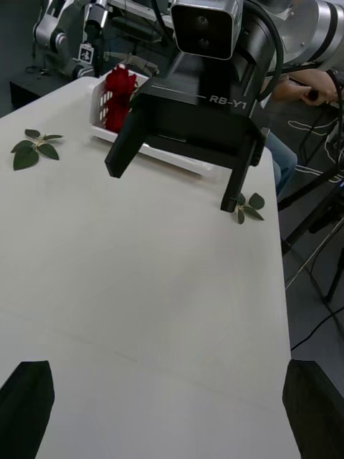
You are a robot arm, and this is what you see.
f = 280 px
the broad leaf at pixel 23,158 distance from lens: 586 mm.
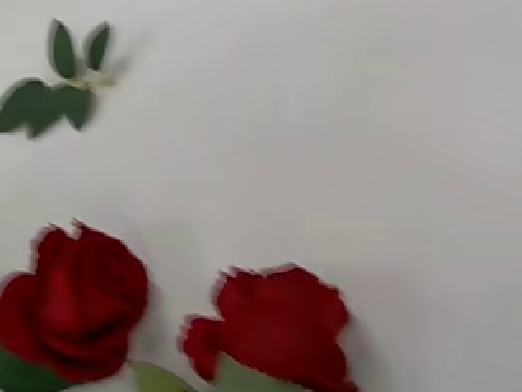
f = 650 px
the red rose at pixel 81,307 distance from lens: 361 mm.
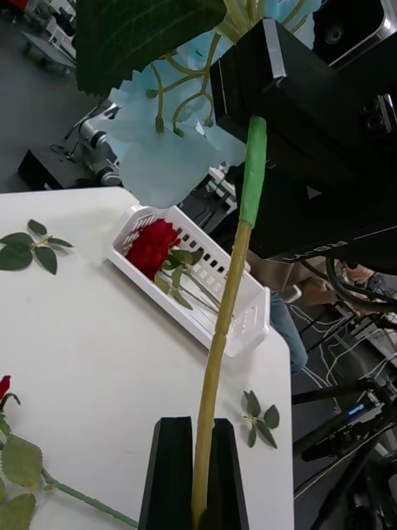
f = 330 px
the broad leaf at pixel 22,462 distance from lens: 283 mm.
